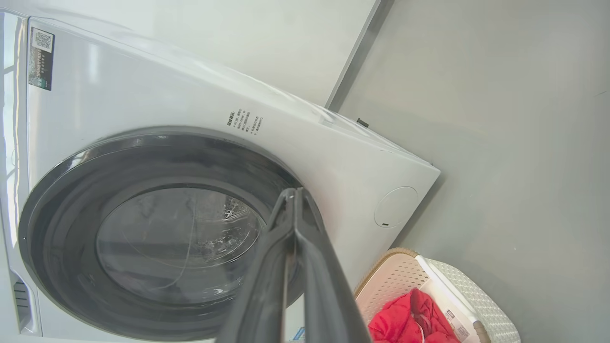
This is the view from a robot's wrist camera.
<question>What's the range from the camera to the point at (442, 105)?</question>
<answer>59.6 cm</answer>
<question>How far is the point at (340, 101) from where the picture was taken?</question>
<answer>107.0 cm</answer>
<question>Looking at this photo, what's the depth of the point at (547, 35)?</question>
<answer>40.9 cm</answer>
<question>Okay, how far behind the point at (60, 201) does the point at (380, 322) sit?</question>
<answer>15.6 cm</answer>
<question>When you look at this photo, can you tell me which of the two, the point at (560, 132) or the point at (473, 243), is positioned farther away from the camera that took it?</question>
<answer>the point at (473, 243)</answer>
<question>How far off is the point at (60, 201) from the point at (473, 243)?</question>
<answer>69.2 cm</answer>
